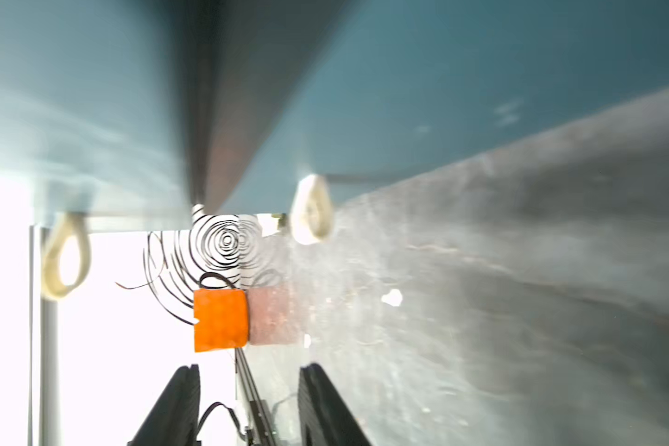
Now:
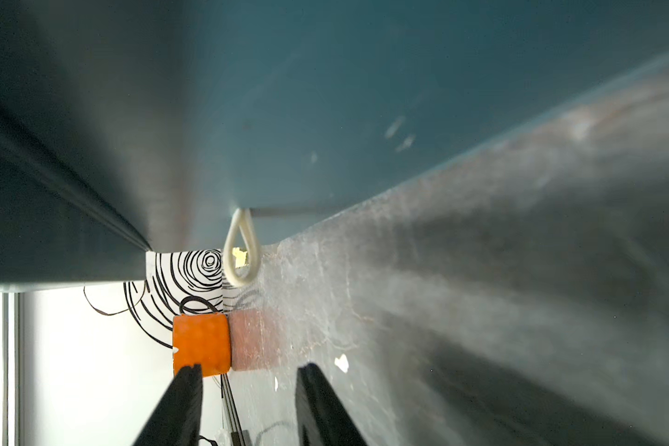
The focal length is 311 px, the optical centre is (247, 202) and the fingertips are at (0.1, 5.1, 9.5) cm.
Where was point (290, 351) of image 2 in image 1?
[327, 304]
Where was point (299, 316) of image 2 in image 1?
[339, 267]
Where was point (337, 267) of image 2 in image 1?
[390, 208]
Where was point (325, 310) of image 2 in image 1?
[374, 253]
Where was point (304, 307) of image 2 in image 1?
[346, 257]
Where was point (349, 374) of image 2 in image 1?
[401, 306]
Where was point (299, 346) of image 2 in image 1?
[339, 296]
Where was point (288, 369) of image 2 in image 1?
[324, 323]
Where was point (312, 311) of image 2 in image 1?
[358, 258]
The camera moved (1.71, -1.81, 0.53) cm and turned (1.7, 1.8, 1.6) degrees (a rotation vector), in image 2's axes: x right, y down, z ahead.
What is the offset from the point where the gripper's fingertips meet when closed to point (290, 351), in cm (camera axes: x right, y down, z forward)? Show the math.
In image 1: (327, 304)
Lens distortion: small, but non-square pixels can throw off triangulation
Depth by eye ≈ 16.7 cm
Right of the camera ≈ 2.3 cm
Down from the camera ≈ 7.5 cm
Offset = (right, down, depth) - fingertips = (2.3, 7.5, 16.7) - (0.1, 5.1, 9.5) = (2.2, 2.4, 7.2) cm
Would closing now pinch that exact spot? no
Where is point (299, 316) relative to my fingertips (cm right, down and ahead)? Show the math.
In image 1: (339, 267)
Lens distortion: small
With the camera's turn undone = (339, 267) rotated by (-1.7, -1.8, -1.6) degrees = (331, 274)
Parallax in y = 274 - 316 = -42 px
Pixels from centre = 274 - 202 = 72 px
Depth = (focal length · move down - pixels from centre · move ahead) / parallax = (311 · (-1.81) - 72 · 0.53) / (-42) = (-562.91 - 38.16) / (-42) = -601.07 / (-42) = 14.3 cm
Right of the camera ≈ 2.4 cm
Down from the camera ≈ 4.9 cm
Offset = (right, down, depth) - fingertips = (2.4, 4.9, 14.3) - (0.1, 5.1, 9.5) = (2.3, -0.2, 4.8) cm
Would closing now pinch that exact spot? no
